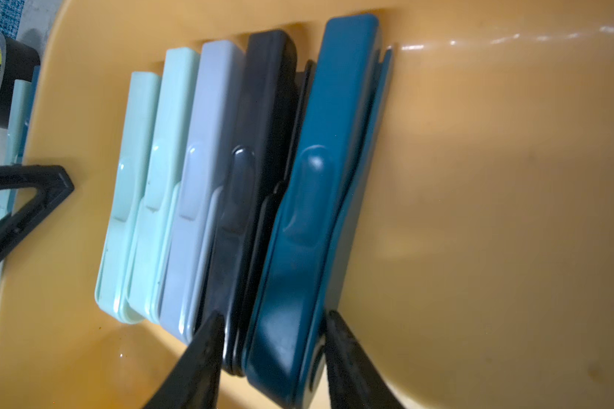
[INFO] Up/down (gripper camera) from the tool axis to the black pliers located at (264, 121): Up
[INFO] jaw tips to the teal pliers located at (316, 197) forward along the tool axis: 15 millimetres
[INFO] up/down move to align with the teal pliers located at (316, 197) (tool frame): Up by 46 millimetres
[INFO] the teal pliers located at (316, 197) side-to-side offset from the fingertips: Right by 14 millimetres
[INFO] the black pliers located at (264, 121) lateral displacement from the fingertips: Left by 5 millimetres
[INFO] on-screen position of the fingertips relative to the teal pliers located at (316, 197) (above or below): Below
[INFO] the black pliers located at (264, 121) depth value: 102 millimetres
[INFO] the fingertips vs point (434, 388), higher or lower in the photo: Higher
